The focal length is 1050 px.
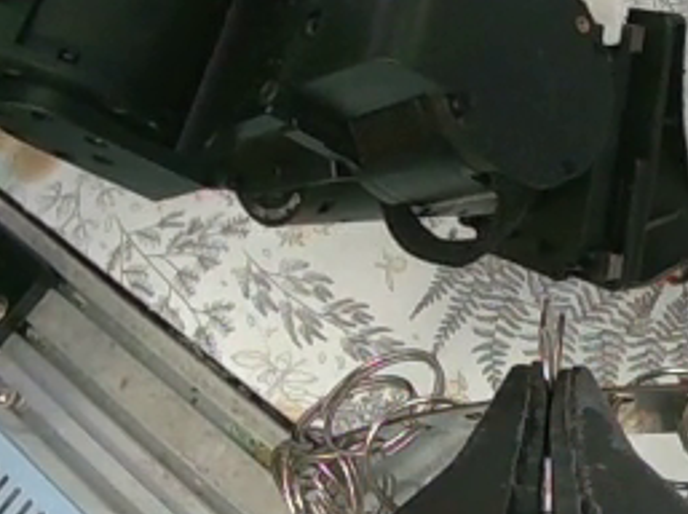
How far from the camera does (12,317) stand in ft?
1.995

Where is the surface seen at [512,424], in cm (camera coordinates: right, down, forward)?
(1.8, 1.8, 11.3)

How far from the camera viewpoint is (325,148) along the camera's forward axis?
0.896ft

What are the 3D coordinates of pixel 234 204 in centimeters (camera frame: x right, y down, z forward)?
(-5.6, -2.8, 58.3)

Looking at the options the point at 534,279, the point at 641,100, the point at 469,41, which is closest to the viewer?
the point at 469,41

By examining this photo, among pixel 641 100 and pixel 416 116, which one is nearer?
pixel 416 116

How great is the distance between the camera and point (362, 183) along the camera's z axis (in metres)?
0.290

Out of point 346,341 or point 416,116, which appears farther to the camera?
point 346,341

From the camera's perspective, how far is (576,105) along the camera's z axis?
0.841 feet

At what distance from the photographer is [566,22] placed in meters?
0.254

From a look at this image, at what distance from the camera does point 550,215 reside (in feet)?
1.139

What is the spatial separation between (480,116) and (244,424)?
12.40 inches

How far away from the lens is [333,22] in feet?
0.831

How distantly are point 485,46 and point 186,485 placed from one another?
34.1 cm

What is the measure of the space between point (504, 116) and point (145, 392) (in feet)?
1.168

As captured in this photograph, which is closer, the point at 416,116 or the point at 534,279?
the point at 416,116

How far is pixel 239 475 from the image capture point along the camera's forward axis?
51.3 cm

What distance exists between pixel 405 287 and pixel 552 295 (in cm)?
7.8

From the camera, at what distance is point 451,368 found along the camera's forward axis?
48.8cm

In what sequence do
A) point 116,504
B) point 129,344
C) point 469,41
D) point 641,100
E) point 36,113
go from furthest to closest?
point 129,344 → point 116,504 → point 641,100 → point 36,113 → point 469,41

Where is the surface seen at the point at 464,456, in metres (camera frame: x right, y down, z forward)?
(0.012, 0.020, 0.106)

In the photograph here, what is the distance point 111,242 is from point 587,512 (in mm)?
543

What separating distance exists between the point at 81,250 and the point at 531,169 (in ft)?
1.361
